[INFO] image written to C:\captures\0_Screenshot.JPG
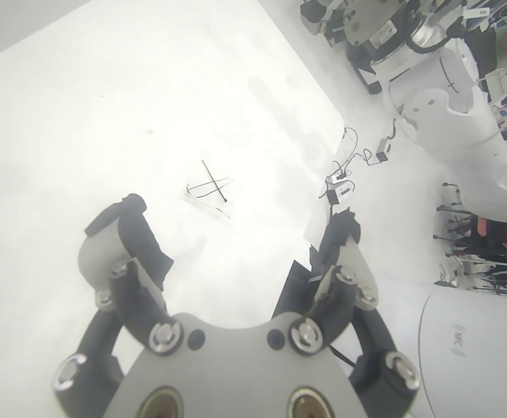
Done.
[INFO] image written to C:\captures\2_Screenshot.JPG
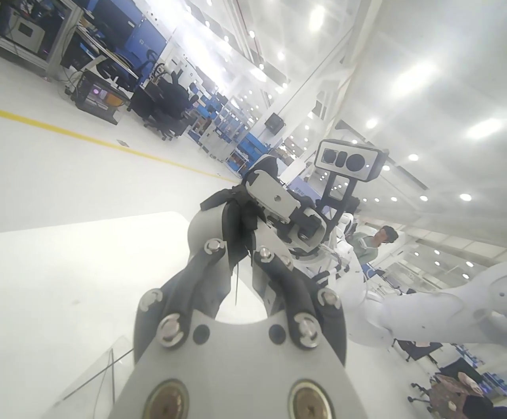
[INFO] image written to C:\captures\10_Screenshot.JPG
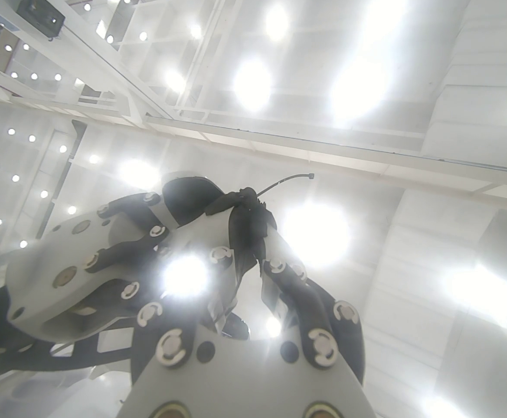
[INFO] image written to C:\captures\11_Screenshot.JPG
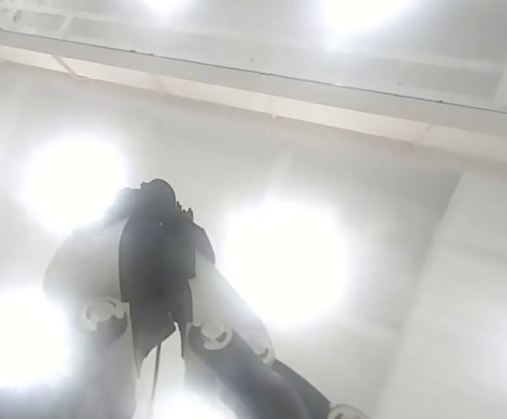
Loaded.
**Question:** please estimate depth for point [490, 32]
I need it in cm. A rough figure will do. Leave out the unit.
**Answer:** 690

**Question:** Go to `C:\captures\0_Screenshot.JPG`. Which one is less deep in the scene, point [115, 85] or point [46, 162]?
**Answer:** point [46, 162]

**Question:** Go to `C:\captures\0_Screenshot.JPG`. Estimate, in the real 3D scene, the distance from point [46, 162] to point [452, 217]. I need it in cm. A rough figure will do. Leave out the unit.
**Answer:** 478

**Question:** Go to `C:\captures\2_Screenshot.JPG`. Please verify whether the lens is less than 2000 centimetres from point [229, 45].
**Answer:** Yes

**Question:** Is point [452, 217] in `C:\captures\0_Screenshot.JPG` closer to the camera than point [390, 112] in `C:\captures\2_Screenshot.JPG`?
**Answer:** Yes

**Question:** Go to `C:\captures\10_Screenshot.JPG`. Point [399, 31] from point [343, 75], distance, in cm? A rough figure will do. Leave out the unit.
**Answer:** 215

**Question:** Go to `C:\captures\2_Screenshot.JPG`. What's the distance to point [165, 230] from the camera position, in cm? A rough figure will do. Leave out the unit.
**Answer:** 65

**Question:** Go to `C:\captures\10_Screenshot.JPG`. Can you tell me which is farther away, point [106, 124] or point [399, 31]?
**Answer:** point [106, 124]

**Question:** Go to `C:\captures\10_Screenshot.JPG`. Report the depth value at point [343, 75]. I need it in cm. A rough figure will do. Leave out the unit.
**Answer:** 648

